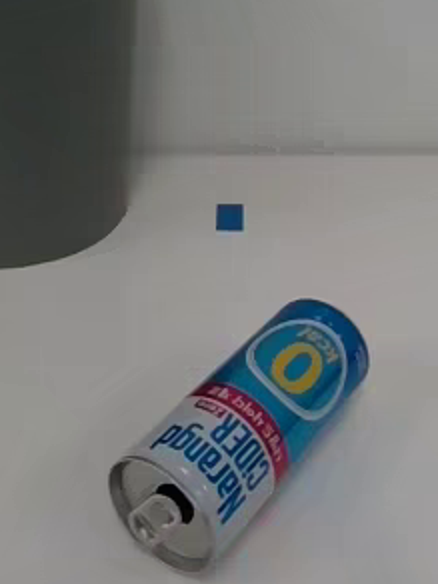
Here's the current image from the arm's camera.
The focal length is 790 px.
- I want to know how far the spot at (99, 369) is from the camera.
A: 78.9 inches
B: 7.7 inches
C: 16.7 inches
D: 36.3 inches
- C
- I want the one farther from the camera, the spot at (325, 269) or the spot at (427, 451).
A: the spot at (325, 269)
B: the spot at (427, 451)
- A
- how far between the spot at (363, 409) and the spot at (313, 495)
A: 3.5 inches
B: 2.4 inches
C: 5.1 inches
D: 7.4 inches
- B
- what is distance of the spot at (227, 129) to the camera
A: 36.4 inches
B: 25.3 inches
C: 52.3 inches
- B
